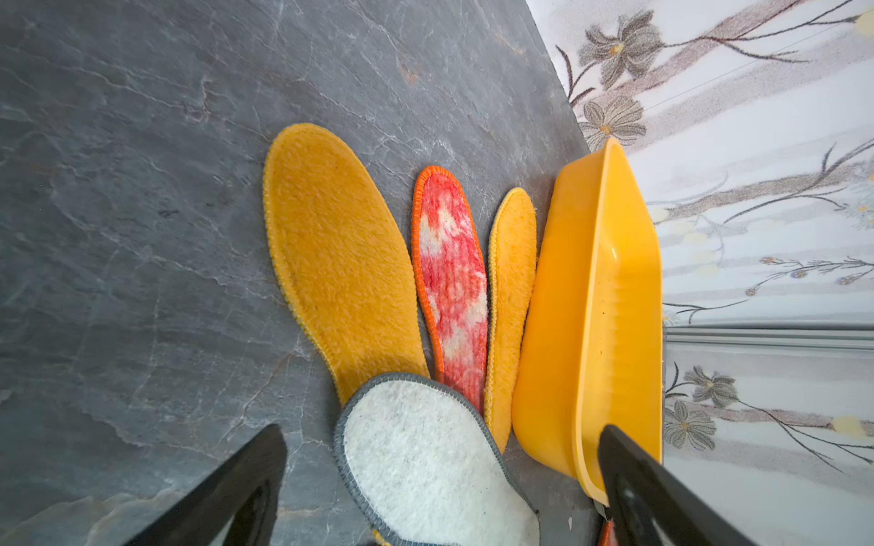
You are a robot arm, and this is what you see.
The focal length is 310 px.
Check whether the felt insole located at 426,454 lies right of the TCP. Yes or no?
No.
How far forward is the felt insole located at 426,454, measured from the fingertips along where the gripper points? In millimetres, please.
53 mm.
